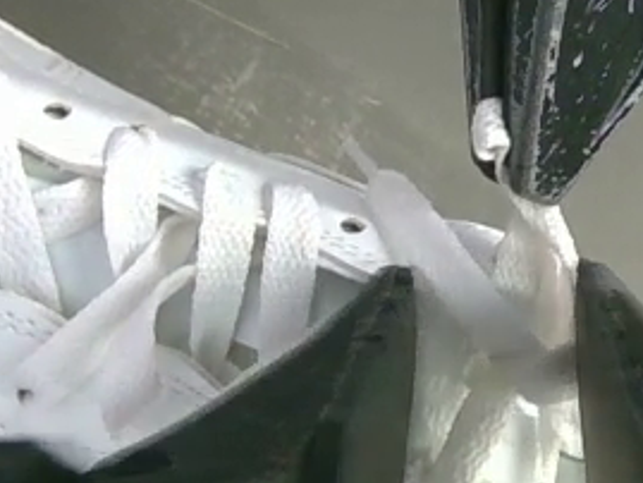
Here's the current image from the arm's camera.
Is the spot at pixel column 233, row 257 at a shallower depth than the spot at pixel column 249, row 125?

yes

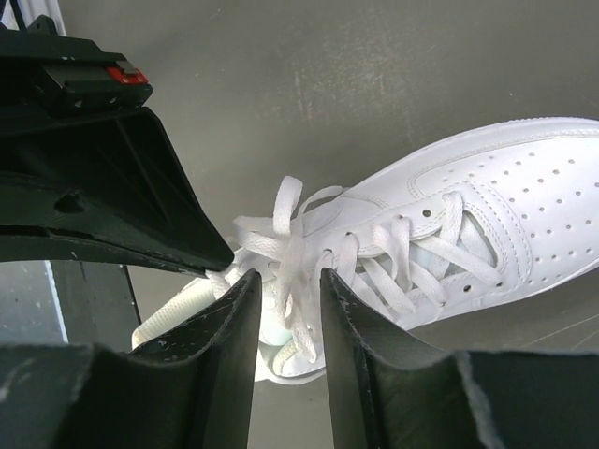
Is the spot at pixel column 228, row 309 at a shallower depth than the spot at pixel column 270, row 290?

yes

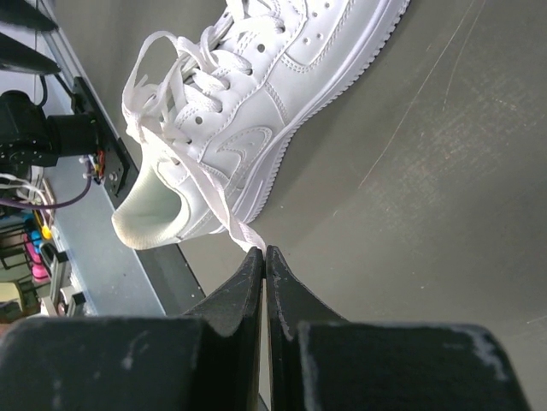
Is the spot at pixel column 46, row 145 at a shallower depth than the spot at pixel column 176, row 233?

no

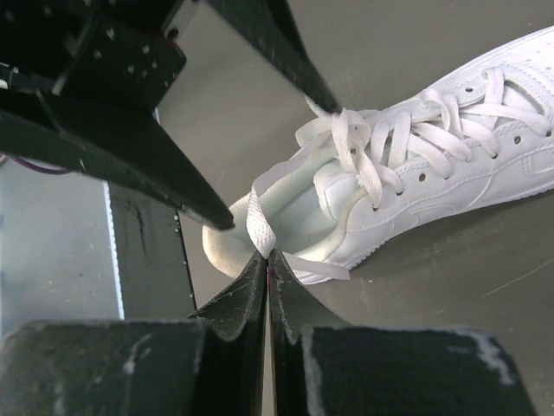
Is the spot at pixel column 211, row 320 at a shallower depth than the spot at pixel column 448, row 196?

yes

